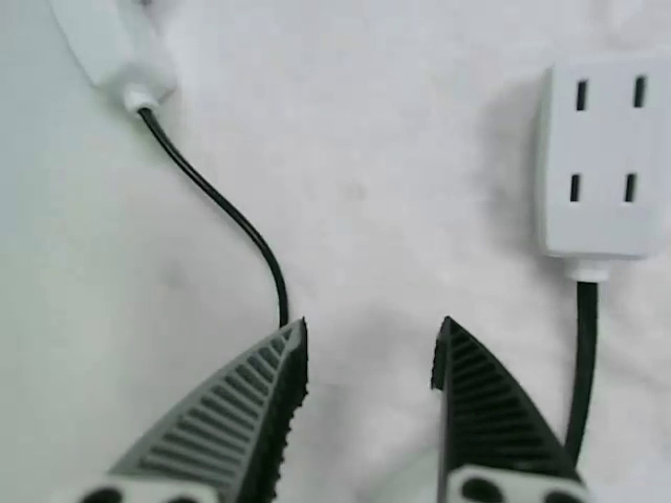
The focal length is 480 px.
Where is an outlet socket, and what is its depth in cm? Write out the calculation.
Position in the image: (603, 157)
Endpoints: (590, 258), (609, 54)
Span in the image = sqrt((609 - 590)^2 + (258 - 54)^2) = 205 px
Physical span ≈ 5.4 cm
Depth = focal length * physical span / span in the image = 480 * 5.4 / 205 = 12.6 cm
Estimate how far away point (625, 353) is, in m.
0.140
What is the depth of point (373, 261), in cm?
15.7
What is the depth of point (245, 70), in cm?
15.9
